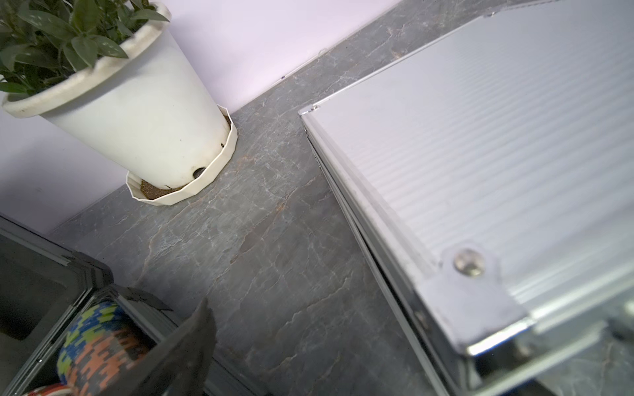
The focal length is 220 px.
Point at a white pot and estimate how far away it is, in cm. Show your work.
Pixel: (146, 114)
Opposite edges: (90, 68), (152, 184)
Apparent size = √((152 - 90)² + (184 - 68)²) = 132 px
True size ≈ 13.7 cm
Distance = focal length × true size / apparent size = 220 × 13.7 / 132 = 22.8 cm
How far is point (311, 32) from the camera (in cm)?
41.1
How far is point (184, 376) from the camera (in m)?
0.079
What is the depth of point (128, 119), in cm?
21.2
